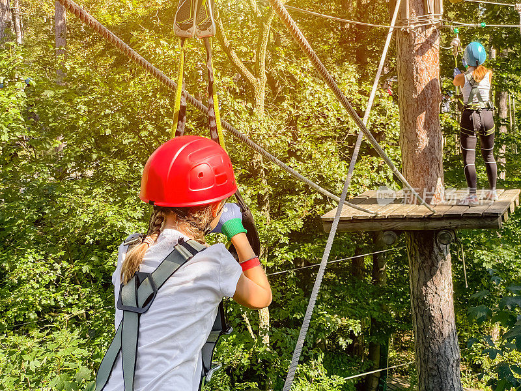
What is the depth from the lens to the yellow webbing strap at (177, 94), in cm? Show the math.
Edge pixels: (184, 37), (174, 137)
True span parallel to the image plane ~ 34.1 cm
Span in the image = sqrt((184 - 174)**2 + (137 - 37)**2) = 100 px
Focal length ~ 530 px
Depth = focal length * true span / span in the image = 530 * 34.1 / 100 = 180.7 cm
